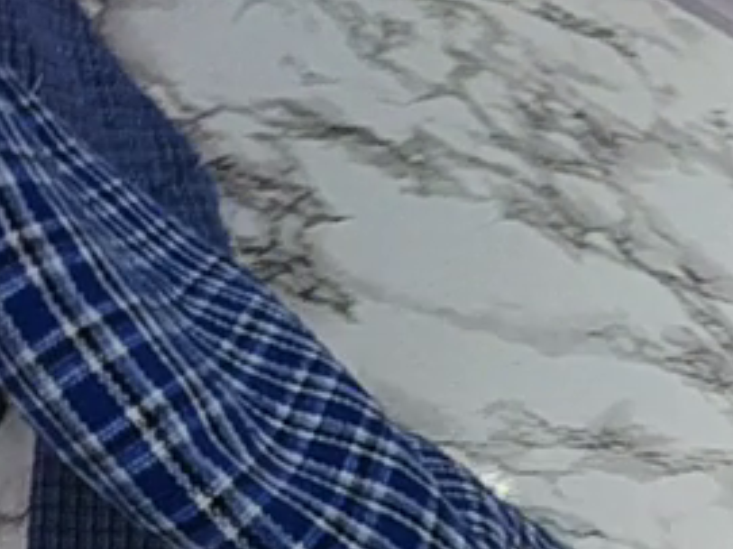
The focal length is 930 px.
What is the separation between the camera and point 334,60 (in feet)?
1.71

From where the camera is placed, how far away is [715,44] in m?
0.56

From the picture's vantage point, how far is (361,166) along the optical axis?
1.593ft

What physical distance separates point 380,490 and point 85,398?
0.097 feet

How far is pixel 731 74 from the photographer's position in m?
0.55

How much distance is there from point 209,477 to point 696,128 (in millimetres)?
498

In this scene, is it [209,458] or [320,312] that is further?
[320,312]

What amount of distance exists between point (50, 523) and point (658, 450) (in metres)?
0.27

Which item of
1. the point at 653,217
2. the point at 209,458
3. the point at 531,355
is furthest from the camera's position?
the point at 653,217

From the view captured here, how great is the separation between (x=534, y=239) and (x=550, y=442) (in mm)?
110

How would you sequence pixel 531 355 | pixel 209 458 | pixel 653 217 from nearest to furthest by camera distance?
pixel 209 458, pixel 531 355, pixel 653 217

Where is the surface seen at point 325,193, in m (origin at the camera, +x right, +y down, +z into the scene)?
(-0.021, -0.041, 0.475)

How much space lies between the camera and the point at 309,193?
1.553 feet

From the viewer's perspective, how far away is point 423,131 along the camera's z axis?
50.2 centimetres

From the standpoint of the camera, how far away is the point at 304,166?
48.2cm

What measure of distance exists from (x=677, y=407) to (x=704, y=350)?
0.04 metres

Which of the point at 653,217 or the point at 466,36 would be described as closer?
the point at 653,217

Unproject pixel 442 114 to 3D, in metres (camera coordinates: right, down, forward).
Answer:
(0.042, -0.088, 0.509)

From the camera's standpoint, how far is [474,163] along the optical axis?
492 millimetres

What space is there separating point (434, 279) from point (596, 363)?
3.49 inches

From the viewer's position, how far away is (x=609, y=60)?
1.786ft

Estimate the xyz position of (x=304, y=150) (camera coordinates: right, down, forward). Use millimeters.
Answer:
(-33, -65, 487)

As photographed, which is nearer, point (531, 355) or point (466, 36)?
point (531, 355)
